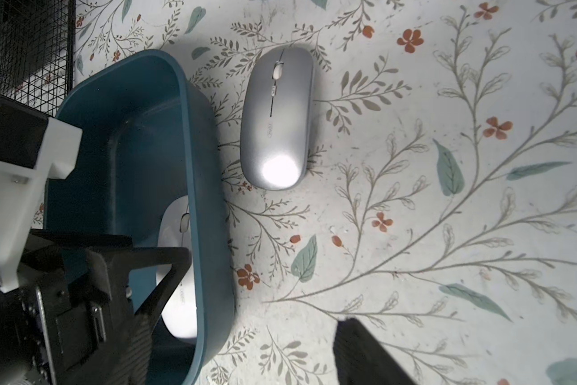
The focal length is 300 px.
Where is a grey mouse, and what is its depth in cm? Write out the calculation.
Position in the image: (276, 109)
Edges: (270, 189), (282, 47)
Span in the image = sqrt((282 - 270)**2 + (189 - 47)**2) = 143 px
True span ~ 11.1 cm
Distance from the camera = focal length * true span / span in the image = 300 * 11.1 / 143 = 23.3 cm
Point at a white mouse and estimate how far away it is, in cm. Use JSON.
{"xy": [174, 231], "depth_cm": 25.3}
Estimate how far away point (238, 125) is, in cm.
27.8
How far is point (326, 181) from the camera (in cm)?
23.2
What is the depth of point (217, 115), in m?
0.29
